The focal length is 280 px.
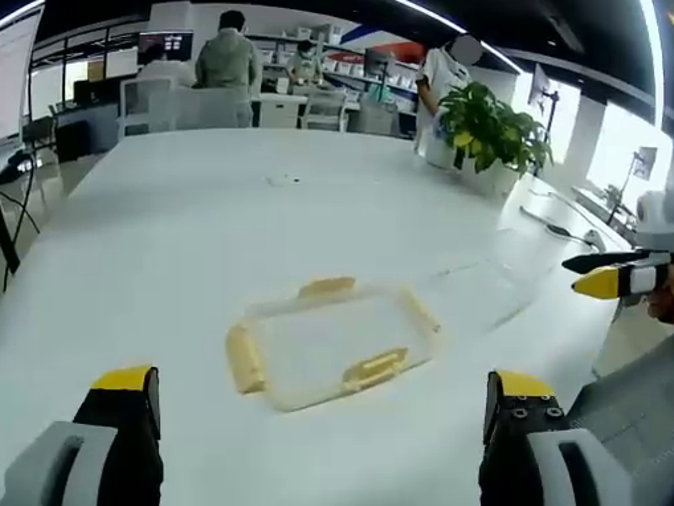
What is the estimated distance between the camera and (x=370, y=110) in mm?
2939

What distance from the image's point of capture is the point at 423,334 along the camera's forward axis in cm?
27.1

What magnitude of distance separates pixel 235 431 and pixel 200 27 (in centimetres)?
448.6

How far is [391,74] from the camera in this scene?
4.097 meters

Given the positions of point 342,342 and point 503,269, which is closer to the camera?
point 342,342

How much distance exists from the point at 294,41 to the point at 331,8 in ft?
3.082

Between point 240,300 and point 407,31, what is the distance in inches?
224.64

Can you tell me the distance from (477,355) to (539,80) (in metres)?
2.516

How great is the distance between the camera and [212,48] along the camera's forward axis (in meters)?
1.785

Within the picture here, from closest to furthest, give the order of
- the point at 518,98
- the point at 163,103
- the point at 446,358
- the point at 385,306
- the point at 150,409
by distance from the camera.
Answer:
the point at 150,409
the point at 446,358
the point at 385,306
the point at 163,103
the point at 518,98

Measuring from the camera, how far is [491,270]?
0.397 meters

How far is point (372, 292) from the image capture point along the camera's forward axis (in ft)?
1.033

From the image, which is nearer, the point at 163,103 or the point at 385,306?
the point at 385,306

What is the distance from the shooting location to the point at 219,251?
32.9cm

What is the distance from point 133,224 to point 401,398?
416mm

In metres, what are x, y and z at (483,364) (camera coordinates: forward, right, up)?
(0.244, 0.151, -0.116)

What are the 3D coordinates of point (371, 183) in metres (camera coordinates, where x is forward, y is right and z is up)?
(0.631, 0.080, 0.160)

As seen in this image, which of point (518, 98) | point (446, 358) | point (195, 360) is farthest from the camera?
point (518, 98)

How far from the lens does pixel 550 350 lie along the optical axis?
0.264 meters

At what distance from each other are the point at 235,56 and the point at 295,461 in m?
2.629

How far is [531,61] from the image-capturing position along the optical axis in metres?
3.250

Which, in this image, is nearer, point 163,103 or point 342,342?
point 342,342

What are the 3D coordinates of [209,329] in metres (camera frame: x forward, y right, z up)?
(0.231, -0.115, -0.070)
